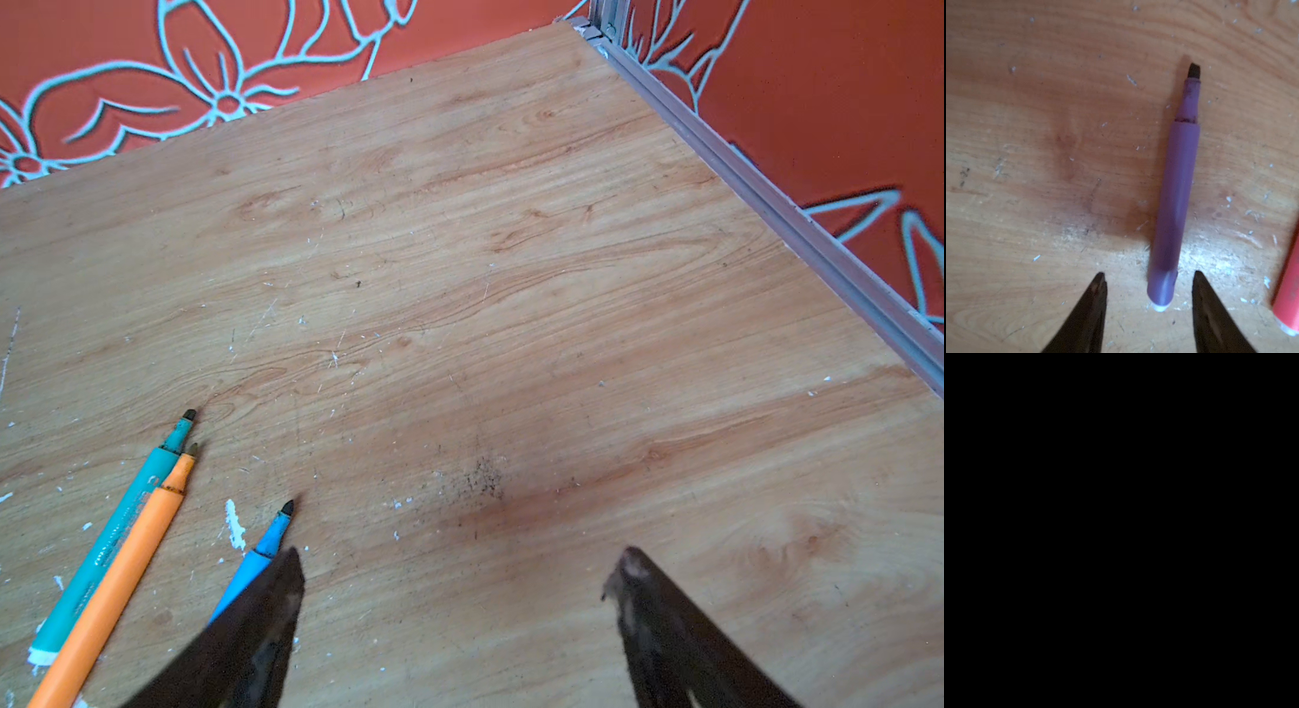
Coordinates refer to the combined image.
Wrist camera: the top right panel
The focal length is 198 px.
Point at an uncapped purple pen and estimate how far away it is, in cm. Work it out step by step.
Position in the image: (1176, 195)
Endpoints: (1162, 184), (1191, 189)
Size in the image = √((1191 − 1162)² + (189 − 184)²) = 29 px
Real size ≈ 1.5 cm
Distance = focal length × real size ÷ size in the image = 198 × 1.5 ÷ 29 = 10.2 cm
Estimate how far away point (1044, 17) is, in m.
0.098
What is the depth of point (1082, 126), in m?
0.107
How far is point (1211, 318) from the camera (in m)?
0.078
